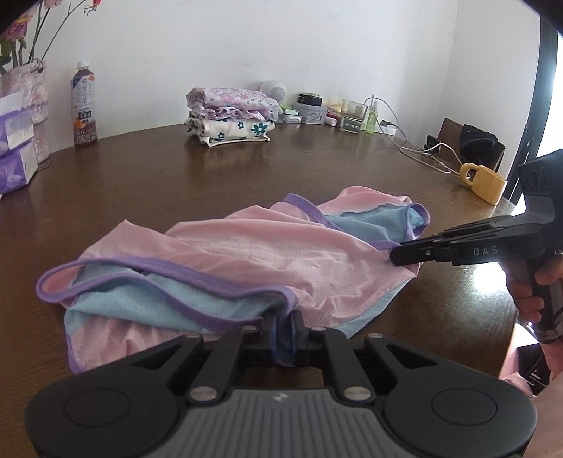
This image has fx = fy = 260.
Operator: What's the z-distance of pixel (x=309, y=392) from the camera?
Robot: 60 millimetres
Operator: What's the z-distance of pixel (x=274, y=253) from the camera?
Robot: 204 millimetres
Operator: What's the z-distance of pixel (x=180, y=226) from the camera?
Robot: 209 millimetres
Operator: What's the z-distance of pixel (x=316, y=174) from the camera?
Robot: 406 millimetres
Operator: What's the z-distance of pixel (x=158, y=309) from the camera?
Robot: 142 millimetres
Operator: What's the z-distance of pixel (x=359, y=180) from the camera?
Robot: 422 millimetres
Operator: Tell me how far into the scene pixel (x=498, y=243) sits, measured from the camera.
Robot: 147 millimetres
